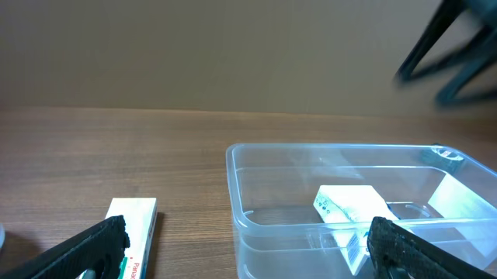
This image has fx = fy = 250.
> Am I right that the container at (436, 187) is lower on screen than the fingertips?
no
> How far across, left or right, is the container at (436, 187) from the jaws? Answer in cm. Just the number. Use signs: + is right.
+26.6
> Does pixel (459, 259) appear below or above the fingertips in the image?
below
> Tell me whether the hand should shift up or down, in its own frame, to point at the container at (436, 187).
down
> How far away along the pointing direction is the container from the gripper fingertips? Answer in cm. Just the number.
22.0
